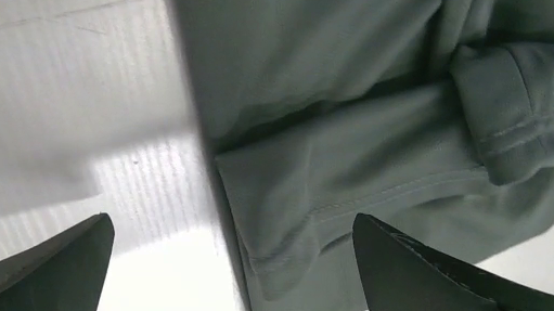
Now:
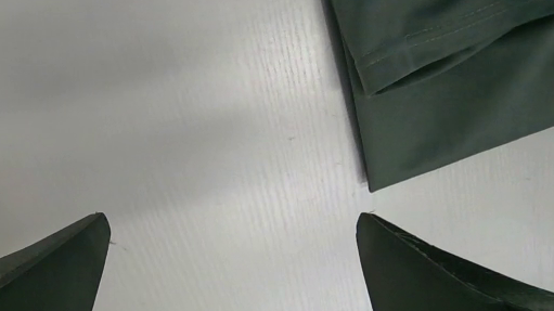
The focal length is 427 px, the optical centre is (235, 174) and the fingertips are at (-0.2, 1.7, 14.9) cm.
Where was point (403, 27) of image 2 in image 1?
[311, 204]
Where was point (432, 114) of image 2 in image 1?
[333, 278]
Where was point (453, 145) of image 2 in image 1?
[352, 303]
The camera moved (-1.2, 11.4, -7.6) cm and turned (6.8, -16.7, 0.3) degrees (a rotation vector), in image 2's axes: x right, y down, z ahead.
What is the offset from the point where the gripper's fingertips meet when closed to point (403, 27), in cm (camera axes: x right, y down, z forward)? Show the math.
Same point in image 1: (311, 204)
Lens distortion: small
With the camera's turn undone = (311, 204) rotated by (-6.8, 16.7, -0.3) degrees = (454, 261)
Disparity in y = 261 - 27 = 234 px
Pixels from centre = 261 - 174 = 87 px
Depth = (focal length × move down - pixels from centre × move ahead) / disparity = (427 × 11.4 - 87 × (-7.6)) / 234 = (4867.8 - (-661.2)) / 234 = 5529 / 234 = 23.6 cm
Right of the camera = (x - centre x) × depth / focal length = (403 - 235) × 23.6 / 427 = 9.3 cm
Down from the camera = (y - centre y) × depth / focal length = (27 - 174) × 23.6 / 427 = -8.1 cm
From the fingertips = (right, down, depth) - fingertips = (9.3, -8.1, 23.6) - (-0.2, 1.7, 14.9) = (9.5, -9.8, 8.7) cm
Would closing now pinch that exact spot? no
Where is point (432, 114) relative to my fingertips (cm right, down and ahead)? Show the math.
Same point in image 1: (333, 278)
Lens distortion: small
With the camera's turn undone = (333, 278) rotated by (-6.8, 16.7, -0.3) degrees = (486, 350)
Disparity in y = 350 - 114 = 236 px
Pixels from centre = 350 - 174 = 176 px
Depth = (focal length × move down - pixels from centre × move ahead) / disparity = (427 × 11.4 - 176 × (-7.6)) / 236 = (4867.8 - (-1337.6)) / 236 = 6205.4 / 236 = 26.3 cm
Right of the camera = (x - centre x) × depth / focal length = (432 - 235) × 26.3 / 427 = 12.1 cm
Down from the camera = (y - centre y) × depth / focal length = (114 - 174) × 26.3 / 427 = -3.7 cm
From the fingertips = (right, down, depth) - fingertips = (12.1, -3.7, 26.3) - (-0.2, 1.7, 14.9) = (12.3, -5.4, 11.4) cm
Would closing now pinch that exact spot? no
